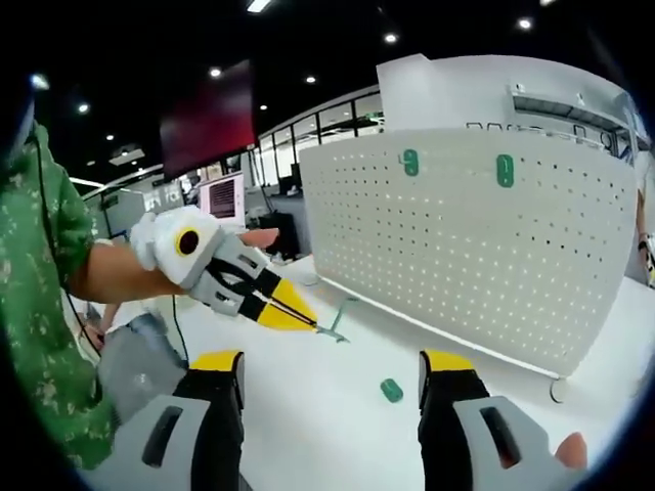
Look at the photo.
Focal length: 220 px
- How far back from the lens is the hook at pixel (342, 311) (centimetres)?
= 49.4
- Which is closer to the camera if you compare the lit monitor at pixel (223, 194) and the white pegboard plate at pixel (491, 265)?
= white pegboard plate
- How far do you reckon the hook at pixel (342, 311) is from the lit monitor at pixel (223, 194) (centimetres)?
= 70.2
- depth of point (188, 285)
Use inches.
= 7.2
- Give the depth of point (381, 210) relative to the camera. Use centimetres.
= 39.4
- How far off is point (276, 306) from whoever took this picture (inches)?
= 7.3
